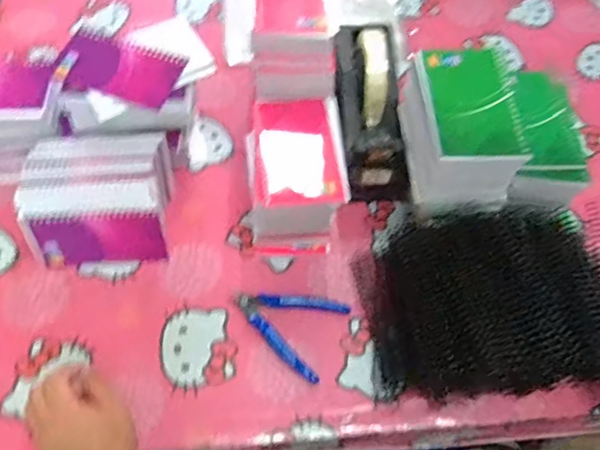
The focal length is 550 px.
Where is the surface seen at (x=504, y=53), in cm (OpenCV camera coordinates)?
(29.0, -24.3, 78.3)

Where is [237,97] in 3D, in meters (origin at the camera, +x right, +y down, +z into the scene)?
(-0.081, -0.167, 0.720)

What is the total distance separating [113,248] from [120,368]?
0.12 metres

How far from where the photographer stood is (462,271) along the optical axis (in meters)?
0.59

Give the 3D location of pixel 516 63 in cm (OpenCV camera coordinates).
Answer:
(30.6, -22.9, 78.1)

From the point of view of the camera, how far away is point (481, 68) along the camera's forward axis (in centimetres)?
52.1

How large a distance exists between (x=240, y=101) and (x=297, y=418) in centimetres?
39.9

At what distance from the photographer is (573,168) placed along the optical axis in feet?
1.80

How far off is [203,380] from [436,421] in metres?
0.23

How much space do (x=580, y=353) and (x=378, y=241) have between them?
0.23 meters

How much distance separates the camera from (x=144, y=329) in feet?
1.85

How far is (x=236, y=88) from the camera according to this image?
2.390 feet

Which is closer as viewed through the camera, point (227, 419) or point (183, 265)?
point (227, 419)

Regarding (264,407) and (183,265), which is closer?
(264,407)

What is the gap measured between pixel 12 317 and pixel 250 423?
26.7 centimetres

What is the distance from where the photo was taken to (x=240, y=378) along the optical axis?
1.795 feet

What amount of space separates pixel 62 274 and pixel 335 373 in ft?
1.00

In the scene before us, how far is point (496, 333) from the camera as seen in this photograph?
0.57m

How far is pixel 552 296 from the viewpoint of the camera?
574 millimetres

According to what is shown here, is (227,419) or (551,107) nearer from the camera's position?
(227,419)

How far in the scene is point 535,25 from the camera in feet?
2.68
